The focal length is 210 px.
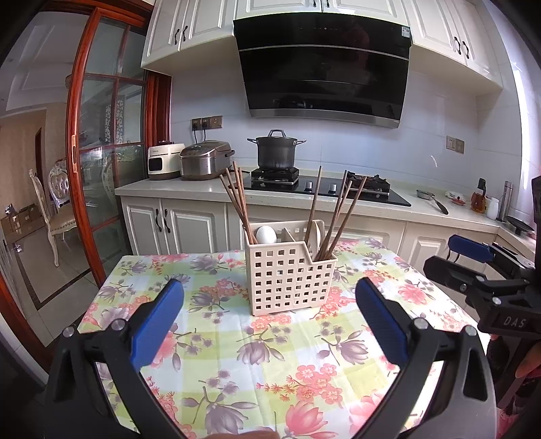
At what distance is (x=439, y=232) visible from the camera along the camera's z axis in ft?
2.158

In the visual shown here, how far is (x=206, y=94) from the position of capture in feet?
4.123

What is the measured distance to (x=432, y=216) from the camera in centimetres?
62.8

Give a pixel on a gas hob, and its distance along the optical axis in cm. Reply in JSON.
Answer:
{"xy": [325, 189], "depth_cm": 87.8}

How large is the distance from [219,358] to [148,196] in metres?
0.952

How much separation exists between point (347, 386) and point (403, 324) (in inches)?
9.23

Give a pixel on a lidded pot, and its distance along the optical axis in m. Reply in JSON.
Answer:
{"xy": [276, 152], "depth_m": 0.945}

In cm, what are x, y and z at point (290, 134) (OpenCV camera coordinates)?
(13.2, -55.3, 122.8)

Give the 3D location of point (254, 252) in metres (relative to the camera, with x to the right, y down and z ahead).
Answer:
(-0.022, 0.042, 0.292)

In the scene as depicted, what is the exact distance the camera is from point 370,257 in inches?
21.46

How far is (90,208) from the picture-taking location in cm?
96.3

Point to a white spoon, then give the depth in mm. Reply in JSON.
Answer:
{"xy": [266, 235], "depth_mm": 352}

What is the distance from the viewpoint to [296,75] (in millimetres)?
903

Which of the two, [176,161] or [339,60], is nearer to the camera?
[339,60]

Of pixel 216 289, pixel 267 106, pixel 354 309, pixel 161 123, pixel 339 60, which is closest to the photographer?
pixel 354 309

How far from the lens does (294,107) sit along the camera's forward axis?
1.060 m

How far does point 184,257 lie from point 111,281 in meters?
0.213

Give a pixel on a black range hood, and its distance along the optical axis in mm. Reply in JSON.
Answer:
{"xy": [325, 68], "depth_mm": 829}

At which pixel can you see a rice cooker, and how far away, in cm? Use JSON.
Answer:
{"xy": [205, 160], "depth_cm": 105.4}

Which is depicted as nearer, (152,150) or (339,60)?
(339,60)

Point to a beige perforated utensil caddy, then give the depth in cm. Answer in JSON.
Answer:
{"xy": [287, 280], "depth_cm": 32.8}

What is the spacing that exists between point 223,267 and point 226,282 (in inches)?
2.35

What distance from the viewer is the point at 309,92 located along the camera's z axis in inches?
38.04
